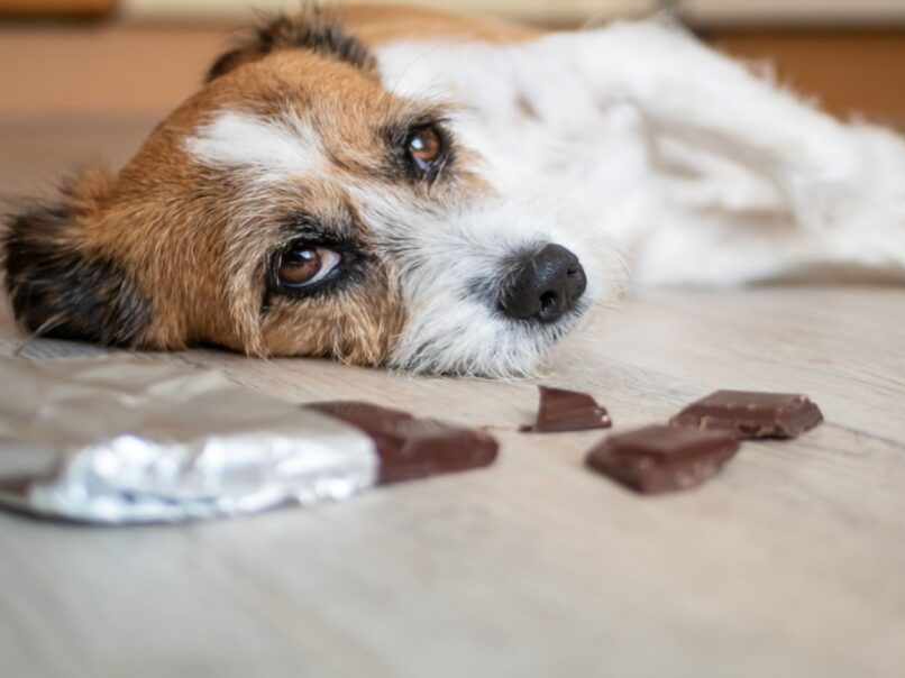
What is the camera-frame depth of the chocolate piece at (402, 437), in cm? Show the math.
Opposite edges: (303, 407), (499, 453)
True size across the line of sight ~ 4.3 cm
Size in pixels = sqrt((499 - 303)**2 + (453 - 407)**2) = 201 px
Focal length ~ 1560 px
Distance = focal length * true size / size in pixels = 1560 * 4.3 / 201 = 33.4 cm
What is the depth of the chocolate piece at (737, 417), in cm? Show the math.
Opposite edges: (677, 412), (823, 420)
True size across the line of sight ~ 3.4 cm
Size in pixels = sqrt((823 - 677)**2 + (420 - 412)**2) = 146 px
Distance = focal length * true size / size in pixels = 1560 * 3.4 / 146 = 36.3 cm
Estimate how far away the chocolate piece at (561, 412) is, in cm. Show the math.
Opposite edges: (521, 430), (612, 424)
True size across the line of sight ~ 2.1 cm
Size in pixels = sqrt((612 - 521)**2 + (430 - 424)**2) = 91 px
Distance = focal length * true size / size in pixels = 1560 * 2.1 / 91 = 36.0 cm
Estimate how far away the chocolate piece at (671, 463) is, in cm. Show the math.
Opposite edges: (585, 455), (735, 455)
True size across the line of sight ~ 3.1 cm
Size in pixels = 735 - 585 = 150 px
Distance = focal length * true size / size in pixels = 1560 * 3.1 / 150 = 32.2 cm
